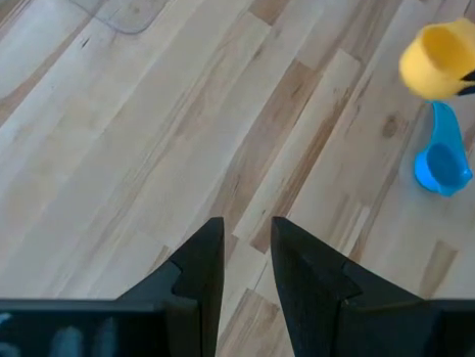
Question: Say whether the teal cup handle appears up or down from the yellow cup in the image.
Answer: down

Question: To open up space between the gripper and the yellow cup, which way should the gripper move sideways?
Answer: left

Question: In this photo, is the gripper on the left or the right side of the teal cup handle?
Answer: left

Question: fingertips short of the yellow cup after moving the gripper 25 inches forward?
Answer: No.

